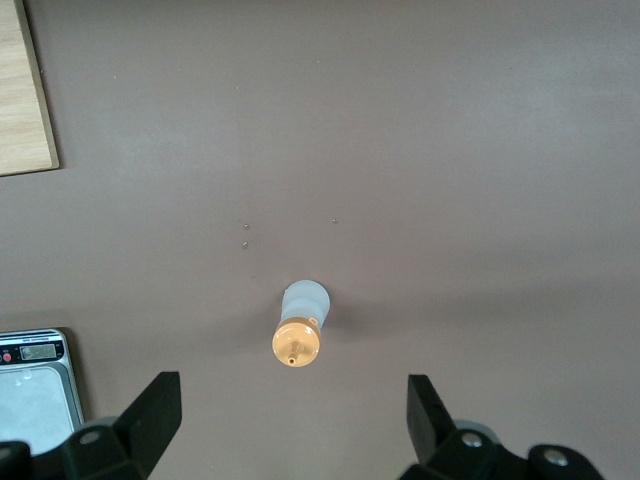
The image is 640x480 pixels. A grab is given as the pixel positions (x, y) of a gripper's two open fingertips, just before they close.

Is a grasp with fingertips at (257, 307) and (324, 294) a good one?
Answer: No

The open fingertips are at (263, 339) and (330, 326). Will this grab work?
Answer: Yes

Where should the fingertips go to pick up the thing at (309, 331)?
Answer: [[266, 327], [329, 341]]

